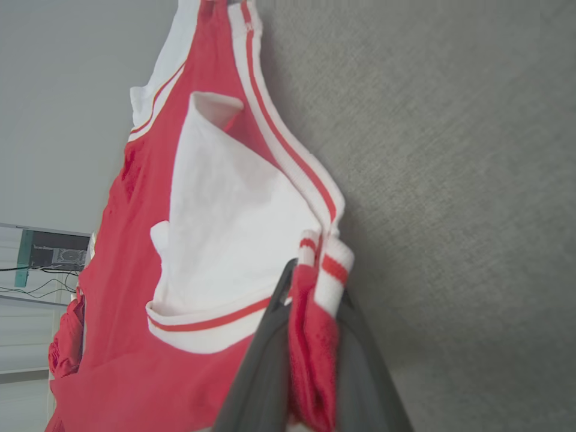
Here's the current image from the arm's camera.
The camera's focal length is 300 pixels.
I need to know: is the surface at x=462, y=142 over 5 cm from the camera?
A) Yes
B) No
A)
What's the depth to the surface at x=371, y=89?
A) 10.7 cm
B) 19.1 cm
A)
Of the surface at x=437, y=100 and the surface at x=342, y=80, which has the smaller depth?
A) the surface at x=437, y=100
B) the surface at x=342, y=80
A)
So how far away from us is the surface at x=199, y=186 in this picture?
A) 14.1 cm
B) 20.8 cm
A)
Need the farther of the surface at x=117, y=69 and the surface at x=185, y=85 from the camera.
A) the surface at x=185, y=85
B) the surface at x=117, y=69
B)
